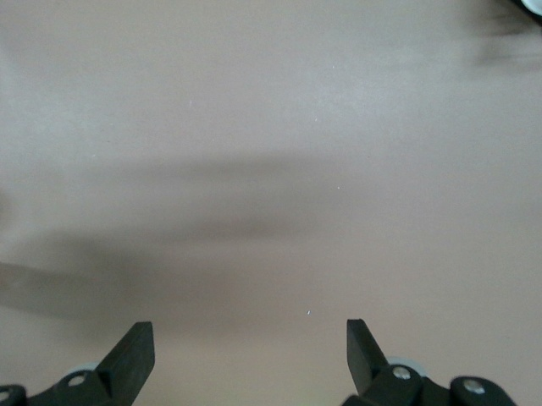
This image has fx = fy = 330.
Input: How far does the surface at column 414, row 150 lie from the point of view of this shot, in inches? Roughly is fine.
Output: roughly 19 inches
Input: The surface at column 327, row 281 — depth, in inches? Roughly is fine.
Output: roughly 22 inches
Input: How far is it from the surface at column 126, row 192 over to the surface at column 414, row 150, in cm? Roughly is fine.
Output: roughly 47 centimetres
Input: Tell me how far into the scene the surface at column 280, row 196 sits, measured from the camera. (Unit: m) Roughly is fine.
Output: roughly 0.53 metres
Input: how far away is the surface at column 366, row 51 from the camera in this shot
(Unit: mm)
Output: roughly 466 millimetres
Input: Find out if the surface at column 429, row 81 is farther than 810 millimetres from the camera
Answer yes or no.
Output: no
